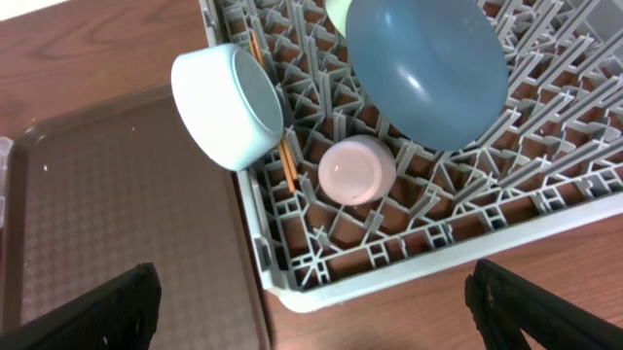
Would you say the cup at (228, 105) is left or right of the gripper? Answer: Left
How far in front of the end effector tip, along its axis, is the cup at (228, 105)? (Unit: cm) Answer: 17.8 cm
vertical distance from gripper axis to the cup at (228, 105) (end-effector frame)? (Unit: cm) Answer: Up by 1.6 cm
